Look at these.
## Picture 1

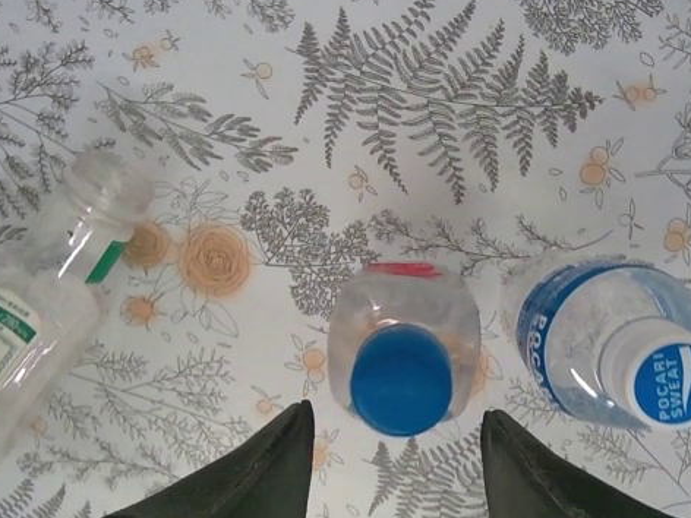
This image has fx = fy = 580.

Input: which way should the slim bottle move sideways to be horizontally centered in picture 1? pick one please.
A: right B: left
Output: A
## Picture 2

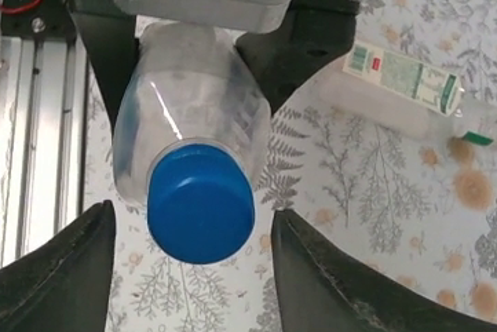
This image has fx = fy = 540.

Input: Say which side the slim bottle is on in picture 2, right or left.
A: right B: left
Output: A
